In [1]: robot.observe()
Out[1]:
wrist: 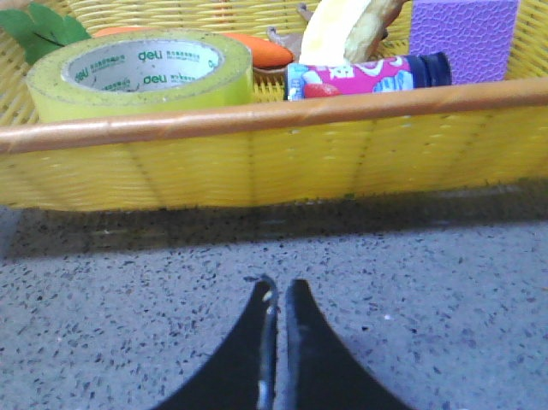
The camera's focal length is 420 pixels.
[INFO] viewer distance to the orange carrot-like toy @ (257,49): 314 mm
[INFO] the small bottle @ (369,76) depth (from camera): 207 mm
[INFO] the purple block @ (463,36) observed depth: 262 mm
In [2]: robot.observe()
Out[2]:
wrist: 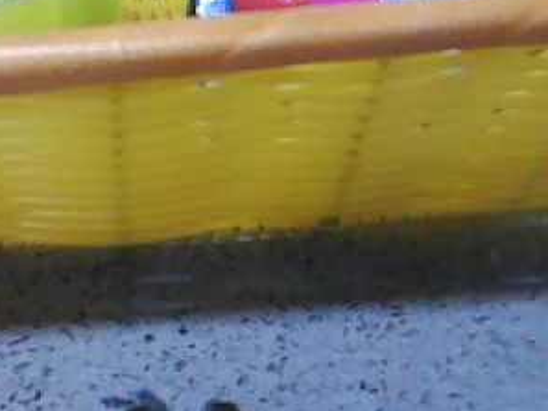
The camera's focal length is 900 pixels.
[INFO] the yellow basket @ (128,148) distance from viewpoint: 161 mm
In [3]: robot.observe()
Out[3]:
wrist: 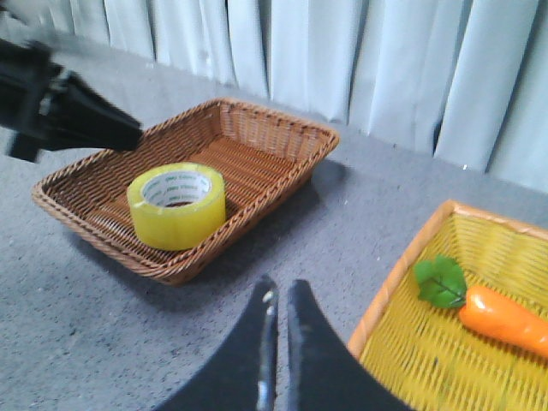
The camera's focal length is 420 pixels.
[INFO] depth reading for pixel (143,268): 382 mm
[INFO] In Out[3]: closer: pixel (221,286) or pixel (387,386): Pixel (387,386)
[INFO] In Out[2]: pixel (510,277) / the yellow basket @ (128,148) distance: 95 mm
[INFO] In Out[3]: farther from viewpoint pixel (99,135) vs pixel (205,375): Pixel (99,135)
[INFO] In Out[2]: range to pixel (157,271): 204 mm
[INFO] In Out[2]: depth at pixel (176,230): 194 mm
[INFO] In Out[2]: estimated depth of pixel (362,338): 191 mm
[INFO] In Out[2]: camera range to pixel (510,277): 208 mm
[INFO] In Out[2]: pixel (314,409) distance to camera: 175 mm
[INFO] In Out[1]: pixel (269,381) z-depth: 71 mm
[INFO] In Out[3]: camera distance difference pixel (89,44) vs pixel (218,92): 265 mm
